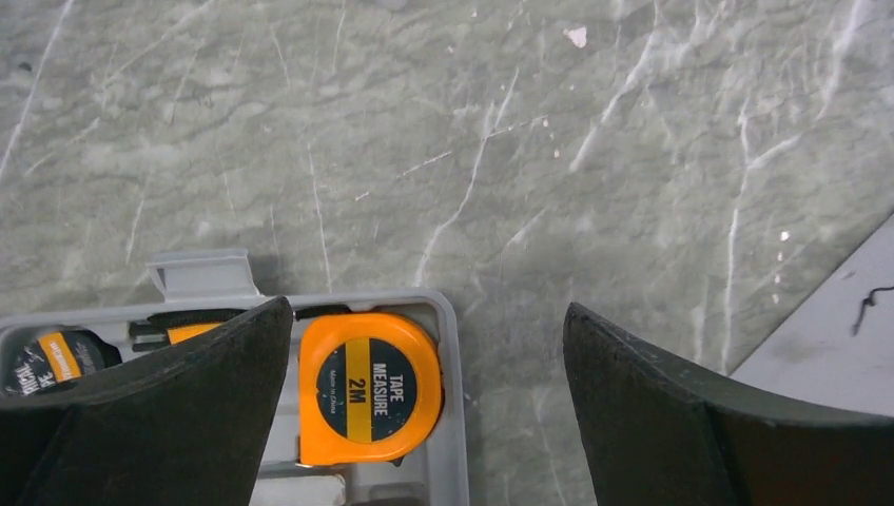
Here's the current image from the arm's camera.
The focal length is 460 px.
Find the real distance, not the image one, between the tool tray located at <202, 279> and the tape measure located at <370, 394>. Roughly 3.3 inches.
teleop here, will the tape measure located at <370, 394> fit between the pads at 1.1 inches open? Yes or no? No.
